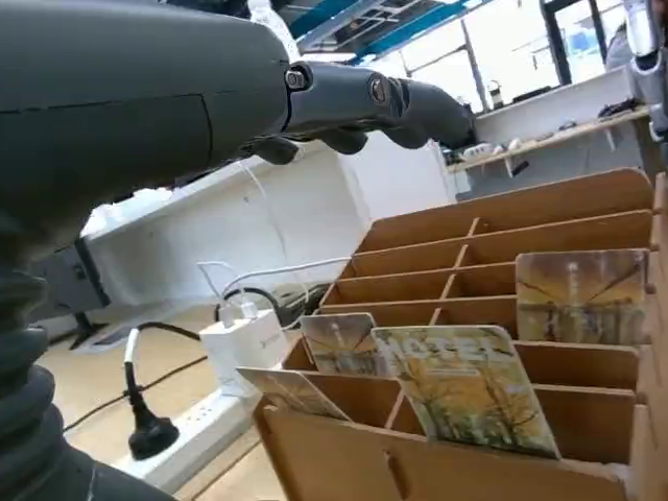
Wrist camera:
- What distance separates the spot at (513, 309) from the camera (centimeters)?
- Seen from the camera, the spot at (513, 309) lies at a depth of 21.4 centimeters.
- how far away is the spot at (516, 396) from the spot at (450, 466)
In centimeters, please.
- The distance of the spot at (450, 466) from the spot at (516, 396) is about 5.1 centimeters.
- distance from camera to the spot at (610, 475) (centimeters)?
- Measured from the camera, the spot at (610, 475) is 13.6 centimeters away.
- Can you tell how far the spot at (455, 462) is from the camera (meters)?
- The spot at (455, 462) is at a depth of 0.175 meters.
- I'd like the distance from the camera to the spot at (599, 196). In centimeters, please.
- The distance from the camera to the spot at (599, 196) is 24.0 centimeters.
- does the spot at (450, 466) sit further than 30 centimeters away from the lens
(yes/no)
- no
